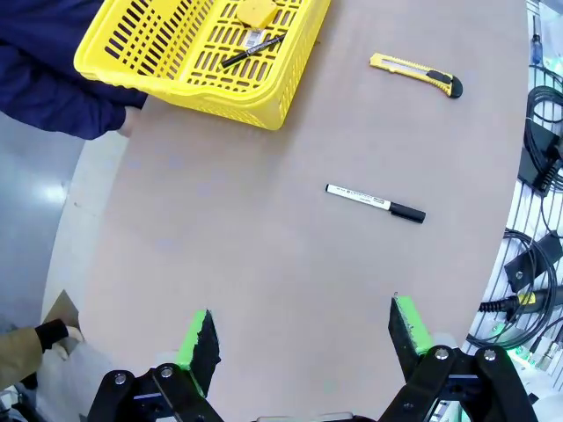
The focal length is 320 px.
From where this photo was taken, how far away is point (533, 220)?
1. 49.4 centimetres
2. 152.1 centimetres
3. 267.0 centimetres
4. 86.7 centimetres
1
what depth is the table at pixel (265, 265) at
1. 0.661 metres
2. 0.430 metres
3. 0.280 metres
2
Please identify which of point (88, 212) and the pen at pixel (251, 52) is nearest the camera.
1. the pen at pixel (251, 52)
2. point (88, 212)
1
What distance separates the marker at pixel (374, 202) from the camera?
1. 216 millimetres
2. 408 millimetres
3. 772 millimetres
2
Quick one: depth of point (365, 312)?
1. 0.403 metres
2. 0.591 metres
1
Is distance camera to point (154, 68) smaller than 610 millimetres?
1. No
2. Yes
2
